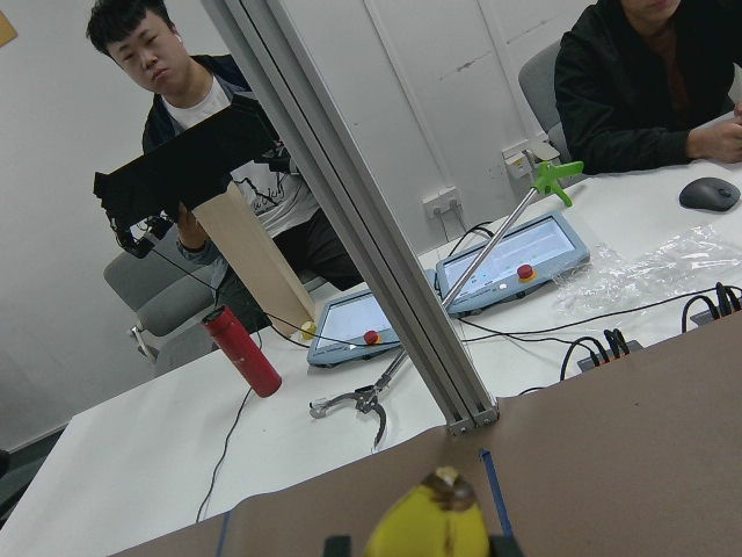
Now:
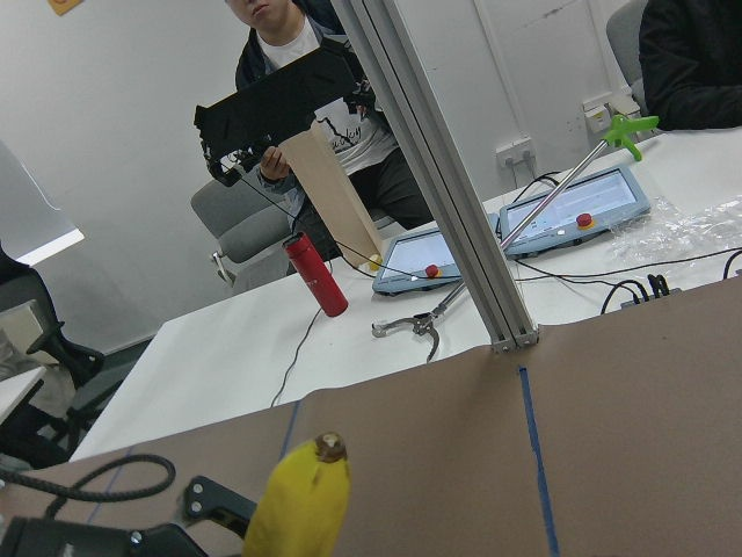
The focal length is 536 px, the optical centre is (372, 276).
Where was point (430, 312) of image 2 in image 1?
[373, 385]
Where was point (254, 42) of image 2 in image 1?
[160, 106]
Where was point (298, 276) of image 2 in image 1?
[223, 354]
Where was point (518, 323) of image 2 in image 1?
[474, 397]
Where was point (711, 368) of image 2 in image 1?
[696, 438]
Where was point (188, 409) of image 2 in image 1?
[99, 524]
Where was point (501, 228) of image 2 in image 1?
[440, 284]
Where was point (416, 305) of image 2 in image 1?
[357, 377]
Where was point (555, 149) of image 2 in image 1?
[480, 196]
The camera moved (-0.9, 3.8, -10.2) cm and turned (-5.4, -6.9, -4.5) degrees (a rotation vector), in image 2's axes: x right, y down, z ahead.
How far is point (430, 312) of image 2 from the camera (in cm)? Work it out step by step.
Match in image 1: (373, 385)
Lens distortion: small
Without the rotation = (373, 385) rotated by (5.4, 6.9, 4.5) degrees = (431, 336)
Shift in y = 336 − 312 = 24 px
Pixels from centre = 336 − 276 = 60 px
Depth = (focal length × move down − pixels from centre × move ahead) / shift = (536 × 3.8 − 60 × (-10.2)) / 24 = (2036.8 − (-612)) / 24 = 2648.8 / 24 = 110.4 cm
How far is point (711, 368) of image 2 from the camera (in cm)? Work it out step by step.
Match in image 1: (696, 438)
Lens distortion: small
Without the rotation = (696, 438) rotated by (5.4, 6.9, 4.5) degrees = (768, 424)
Shift in x = 768 − 711 = 57 px
Pixels from centre = 768 − 372 = 396 px
Depth = (focal length × move right − pixels from centre × move ahead) / shift = (536 × (-0.9) − 396 × (-10.2)) / 57 = (-482.4 − (-4039.2)) / 57 = 3556.8 / 57 = 62.4 cm
